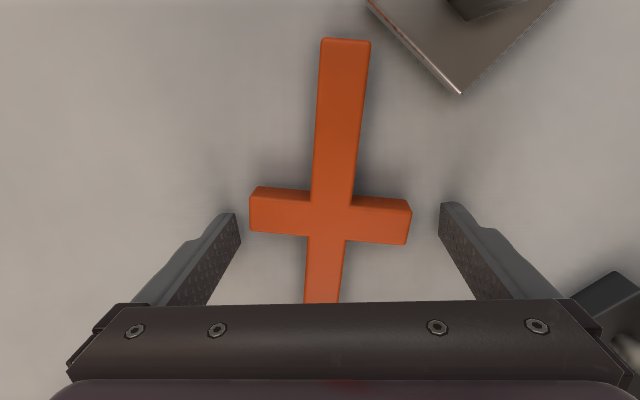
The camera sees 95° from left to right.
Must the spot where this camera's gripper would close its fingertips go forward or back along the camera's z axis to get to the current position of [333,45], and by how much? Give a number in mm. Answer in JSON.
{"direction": "back", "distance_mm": 49}

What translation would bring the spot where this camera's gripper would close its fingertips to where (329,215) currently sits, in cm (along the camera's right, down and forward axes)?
(-0.4, -0.5, -1.9)

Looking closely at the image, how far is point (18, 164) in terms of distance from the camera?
161 mm

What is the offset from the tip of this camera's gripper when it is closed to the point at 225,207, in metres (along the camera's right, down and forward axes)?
(-0.061, -0.009, 0.000)

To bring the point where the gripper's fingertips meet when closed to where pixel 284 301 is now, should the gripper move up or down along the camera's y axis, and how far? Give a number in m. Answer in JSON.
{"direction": "down", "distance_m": 0.052}

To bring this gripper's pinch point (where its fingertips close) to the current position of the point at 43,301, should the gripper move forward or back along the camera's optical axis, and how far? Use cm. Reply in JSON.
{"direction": "forward", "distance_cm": 3.8}

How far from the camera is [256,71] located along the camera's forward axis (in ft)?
0.441

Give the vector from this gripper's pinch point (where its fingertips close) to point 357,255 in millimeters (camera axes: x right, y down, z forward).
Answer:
(13, 19, 8)

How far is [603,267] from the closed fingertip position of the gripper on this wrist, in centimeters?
15.1

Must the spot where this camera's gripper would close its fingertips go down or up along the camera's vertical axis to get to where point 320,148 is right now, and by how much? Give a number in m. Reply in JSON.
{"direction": "up", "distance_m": 0.036}

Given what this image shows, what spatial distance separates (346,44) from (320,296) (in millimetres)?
125

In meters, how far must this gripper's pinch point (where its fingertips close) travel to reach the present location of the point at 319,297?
0.042

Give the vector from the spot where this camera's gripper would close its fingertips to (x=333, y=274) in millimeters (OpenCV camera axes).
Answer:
(-1, 27, -5)

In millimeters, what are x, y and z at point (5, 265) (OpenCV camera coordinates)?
(-202, 42, 190)

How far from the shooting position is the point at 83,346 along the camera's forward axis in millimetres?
82

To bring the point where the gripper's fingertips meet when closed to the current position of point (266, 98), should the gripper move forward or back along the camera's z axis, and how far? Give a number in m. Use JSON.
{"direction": "back", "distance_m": 0.024}

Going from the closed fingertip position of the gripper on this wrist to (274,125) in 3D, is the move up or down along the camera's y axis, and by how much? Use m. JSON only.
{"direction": "up", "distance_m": 0.049}

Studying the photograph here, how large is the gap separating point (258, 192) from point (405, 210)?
0.072 meters

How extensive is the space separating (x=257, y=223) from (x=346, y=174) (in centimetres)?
5.1

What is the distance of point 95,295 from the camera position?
0.196 m
